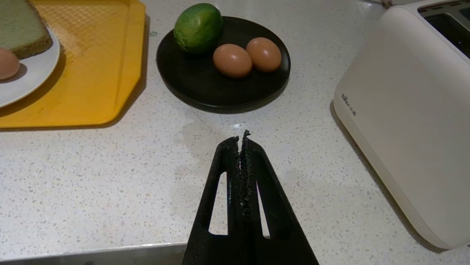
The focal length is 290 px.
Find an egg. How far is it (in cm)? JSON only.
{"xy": [232, 61], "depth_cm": 41.0}
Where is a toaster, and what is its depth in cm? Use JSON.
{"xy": [416, 102], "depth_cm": 28.2}
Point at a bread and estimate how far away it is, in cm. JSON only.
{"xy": [3, 22], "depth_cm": 43.4}
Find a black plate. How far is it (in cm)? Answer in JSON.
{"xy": [218, 93], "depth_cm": 42.2}
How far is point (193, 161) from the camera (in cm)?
37.1
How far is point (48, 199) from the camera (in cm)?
33.7
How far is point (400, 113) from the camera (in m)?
0.303
